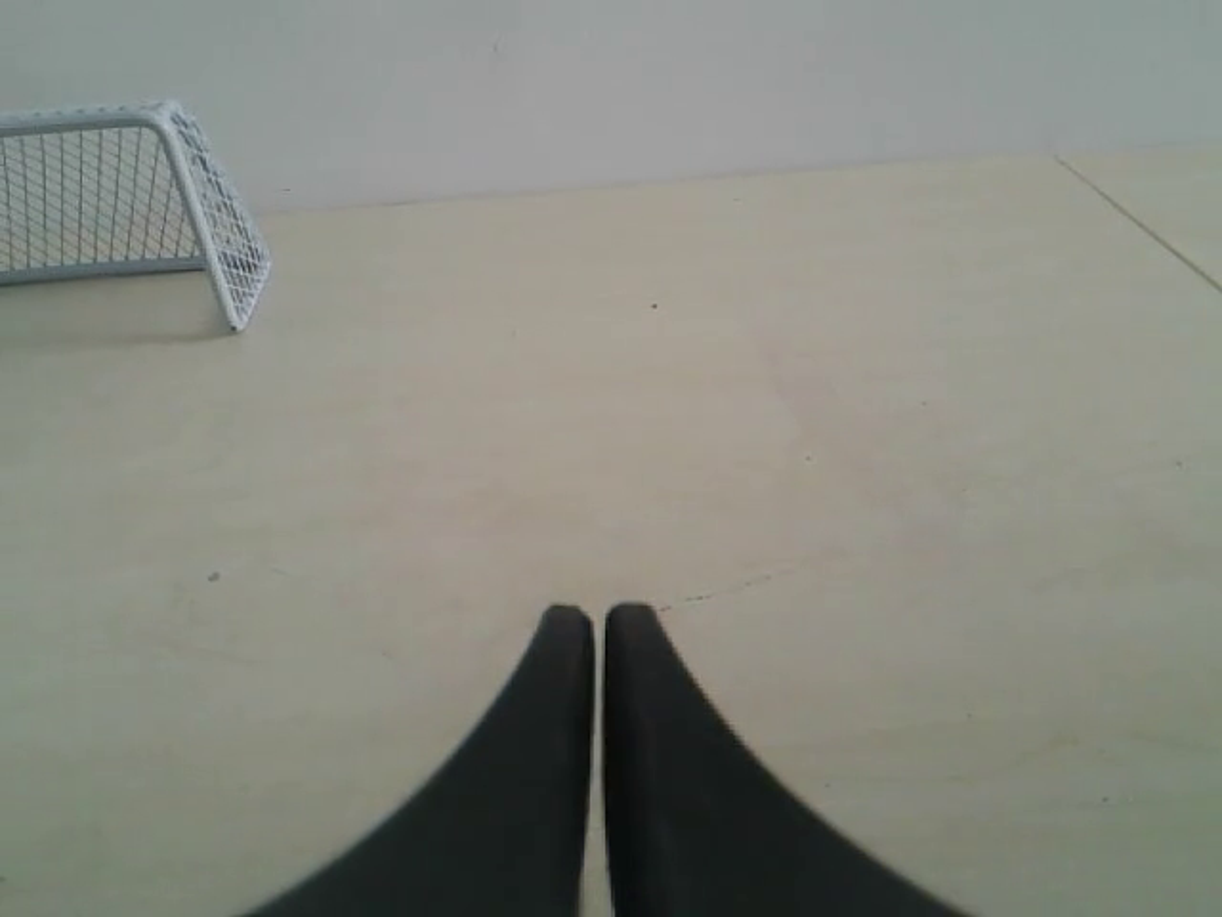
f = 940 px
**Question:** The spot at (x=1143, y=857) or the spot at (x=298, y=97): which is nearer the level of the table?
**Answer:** the spot at (x=1143, y=857)

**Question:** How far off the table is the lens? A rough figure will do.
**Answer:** ~26 cm

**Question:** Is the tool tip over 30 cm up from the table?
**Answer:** no

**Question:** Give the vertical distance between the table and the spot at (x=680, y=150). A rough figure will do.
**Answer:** ~2 cm

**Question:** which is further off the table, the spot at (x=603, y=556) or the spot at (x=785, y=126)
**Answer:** the spot at (x=785, y=126)

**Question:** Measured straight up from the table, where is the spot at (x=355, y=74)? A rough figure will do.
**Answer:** ~9 cm

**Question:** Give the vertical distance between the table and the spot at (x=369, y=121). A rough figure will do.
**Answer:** ~6 cm

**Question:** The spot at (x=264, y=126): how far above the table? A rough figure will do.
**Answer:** ~6 cm

